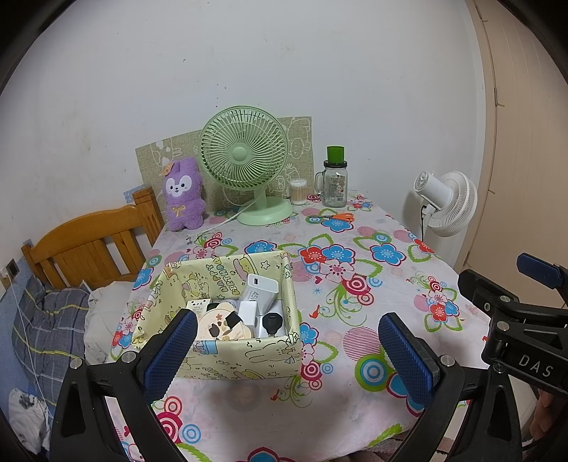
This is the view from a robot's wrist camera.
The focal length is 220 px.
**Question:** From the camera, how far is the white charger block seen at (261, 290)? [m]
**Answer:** 0.30

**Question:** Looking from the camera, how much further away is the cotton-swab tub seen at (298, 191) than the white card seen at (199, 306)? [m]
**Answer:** 0.35

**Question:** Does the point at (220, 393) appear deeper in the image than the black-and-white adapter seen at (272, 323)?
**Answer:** no

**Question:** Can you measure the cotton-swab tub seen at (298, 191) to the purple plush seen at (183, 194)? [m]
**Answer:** 0.36

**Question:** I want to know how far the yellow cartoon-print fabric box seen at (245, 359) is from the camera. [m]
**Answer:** 0.21

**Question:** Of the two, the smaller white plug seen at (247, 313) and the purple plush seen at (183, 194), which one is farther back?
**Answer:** purple plush

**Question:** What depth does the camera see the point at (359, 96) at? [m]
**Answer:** 0.60

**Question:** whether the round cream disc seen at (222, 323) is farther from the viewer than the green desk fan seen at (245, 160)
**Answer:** no

